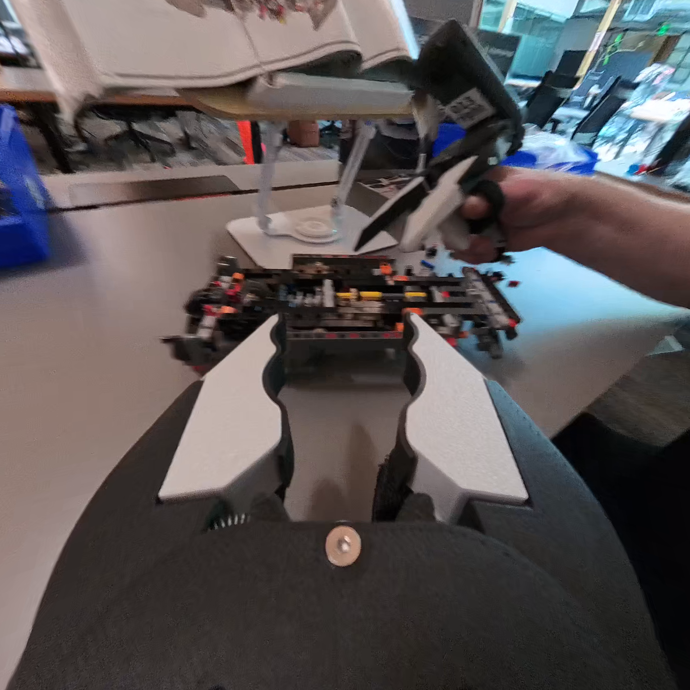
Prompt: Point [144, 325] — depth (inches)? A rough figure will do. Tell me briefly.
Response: In this image, the depth of point [144, 325] is roughly 11 in.

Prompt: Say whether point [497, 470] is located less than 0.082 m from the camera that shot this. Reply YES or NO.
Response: YES.

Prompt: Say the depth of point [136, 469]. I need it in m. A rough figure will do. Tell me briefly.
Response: Along the camera's viewing axis, point [136, 469] is 0.07 m out.

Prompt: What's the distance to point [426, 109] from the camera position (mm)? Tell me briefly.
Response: Point [426, 109] lies at roughly 394 mm from the camera.

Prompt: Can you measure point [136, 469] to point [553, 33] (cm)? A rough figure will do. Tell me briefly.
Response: Taking depth into account, point [136, 469] and point [553, 33] are 757 cm apart.

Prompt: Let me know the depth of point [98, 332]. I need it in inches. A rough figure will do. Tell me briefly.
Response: Measured from the camera, point [98, 332] is 10 in away.

